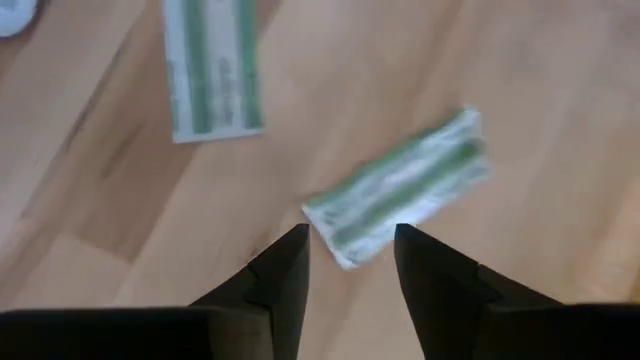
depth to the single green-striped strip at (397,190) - 15 centimeters
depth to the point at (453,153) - 15 centimeters
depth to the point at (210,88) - 13 centimeters
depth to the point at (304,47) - 14 centimeters
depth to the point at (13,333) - 3 centimeters
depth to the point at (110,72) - 13 centimeters
